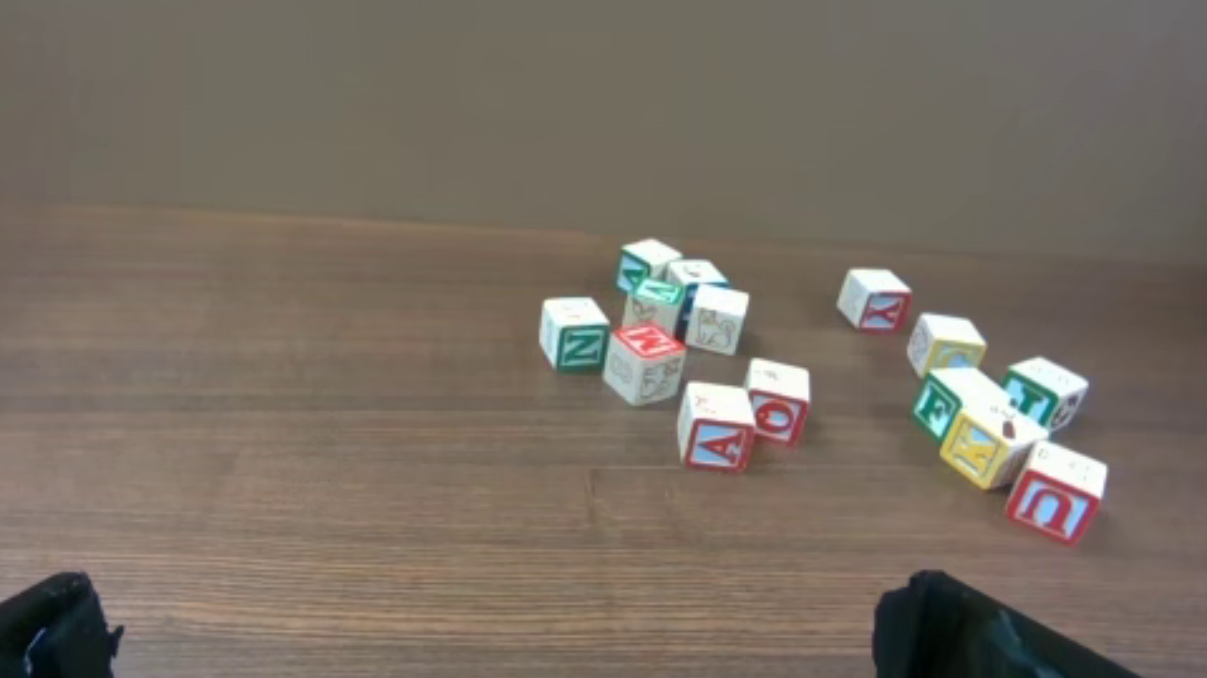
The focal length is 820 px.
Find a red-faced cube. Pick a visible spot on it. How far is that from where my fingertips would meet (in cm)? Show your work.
Where the fingertips would meet: at (498, 616), depth ≈ 9.5 cm
Red-faced cube: at (1054, 500), depth ≈ 36.3 cm
Ahead = object depth − fingertip depth = 36.3 − 9.5 = 26.8 cm
Right of the fingertips ≈ 24.6 cm
Down from the fingertips ≈ 4.4 cm
Distance = √(ahead² + right² + down²) = √(26.8² + 24.6² + 4.4²) = 36.6 cm
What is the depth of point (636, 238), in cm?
63.1
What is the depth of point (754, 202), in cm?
62.8
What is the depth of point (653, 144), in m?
0.601
